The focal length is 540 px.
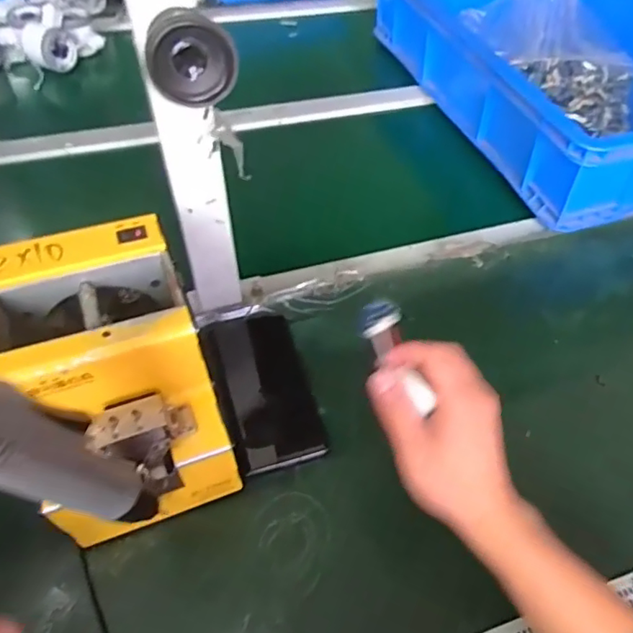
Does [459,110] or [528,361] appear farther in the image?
[459,110]

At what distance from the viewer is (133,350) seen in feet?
1.16

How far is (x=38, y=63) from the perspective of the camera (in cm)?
88.7

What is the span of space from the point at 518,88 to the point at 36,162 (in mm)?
613

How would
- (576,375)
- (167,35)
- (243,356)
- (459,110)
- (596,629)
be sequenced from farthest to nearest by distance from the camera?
(459,110) > (243,356) > (576,375) > (167,35) > (596,629)

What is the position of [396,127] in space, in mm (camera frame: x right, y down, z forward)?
(123, -281, 830)

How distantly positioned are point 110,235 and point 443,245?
357 mm

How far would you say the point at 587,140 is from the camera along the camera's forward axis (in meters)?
0.56

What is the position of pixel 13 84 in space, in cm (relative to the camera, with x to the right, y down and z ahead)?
(-46.5, -35.5, 92.7)

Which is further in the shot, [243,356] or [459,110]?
[459,110]

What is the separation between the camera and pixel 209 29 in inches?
13.79

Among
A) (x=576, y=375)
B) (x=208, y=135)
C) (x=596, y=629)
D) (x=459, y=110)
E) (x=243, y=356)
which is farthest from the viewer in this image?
(x=459, y=110)

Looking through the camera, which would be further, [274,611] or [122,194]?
[122,194]

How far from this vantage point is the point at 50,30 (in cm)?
85.5

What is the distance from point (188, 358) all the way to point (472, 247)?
36.4cm

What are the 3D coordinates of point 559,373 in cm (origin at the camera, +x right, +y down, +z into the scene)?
(24.6, 5.8, 52.5)

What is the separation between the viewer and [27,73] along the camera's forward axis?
0.92 metres

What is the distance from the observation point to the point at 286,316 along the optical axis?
1.819ft

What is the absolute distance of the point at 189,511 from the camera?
422 mm

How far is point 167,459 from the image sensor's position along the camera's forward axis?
377 millimetres

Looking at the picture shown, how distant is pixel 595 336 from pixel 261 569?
15.65 inches

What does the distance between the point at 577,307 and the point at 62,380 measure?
48.7 centimetres

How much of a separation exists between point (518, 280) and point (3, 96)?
0.83 m
